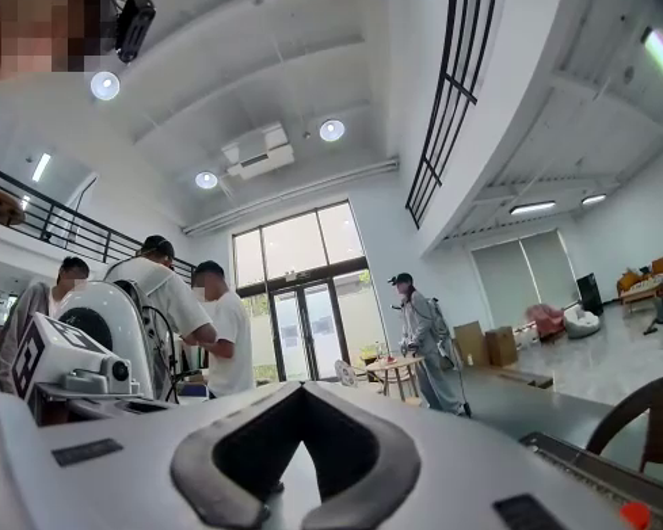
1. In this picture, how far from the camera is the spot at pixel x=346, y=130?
4.67 m
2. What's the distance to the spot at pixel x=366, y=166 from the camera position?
4.65 m
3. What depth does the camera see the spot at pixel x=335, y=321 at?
4.43 m
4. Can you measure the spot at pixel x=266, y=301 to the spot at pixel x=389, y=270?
2.92 m
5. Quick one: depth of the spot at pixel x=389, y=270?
4.34 m
